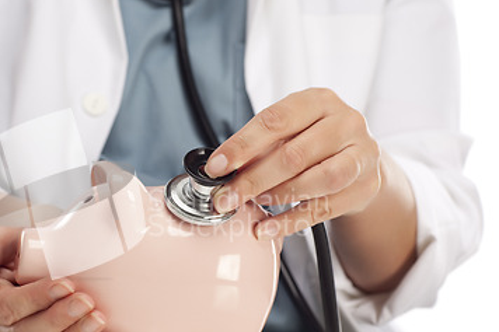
the pink piggy bank at [160, 275] distance from lens (centimeters) ... 69.2
spatial distance the pink piggy bank at [160, 275] to the stethoscope chest piece at [196, 191] (centimeters) ... 5.6
distance from camera to the spot at [150, 266] (centimeters) ... 69.2
more distant: the stethoscope chest piece or the spot at [408, 203] ... spot at [408, 203]
the spot at [105, 285] z-depth (centimeters) ... 69.9
direct distance the spot at [150, 266]–the spot at [105, 285] (centimeters) ... 3.1
the spot at [245, 313] depth estimate (centimeters) ... 70.6
measured distance the spot at [408, 203] to the spot at [245, 313] (centimeters) ... 26.4
